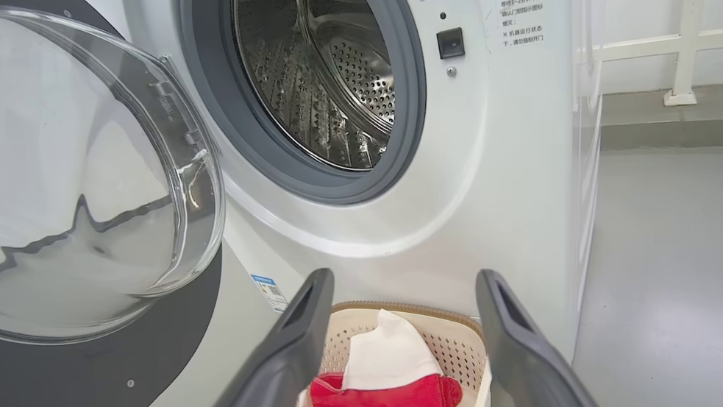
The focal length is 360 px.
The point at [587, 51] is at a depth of 33.3 cm.
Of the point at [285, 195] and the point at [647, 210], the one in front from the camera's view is the point at [285, 195].
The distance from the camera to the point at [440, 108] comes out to 37.0 cm.
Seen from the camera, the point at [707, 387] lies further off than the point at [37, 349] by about 12.7 cm.
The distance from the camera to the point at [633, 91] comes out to 112.2 cm.
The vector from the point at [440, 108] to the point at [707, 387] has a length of 52.3 cm.
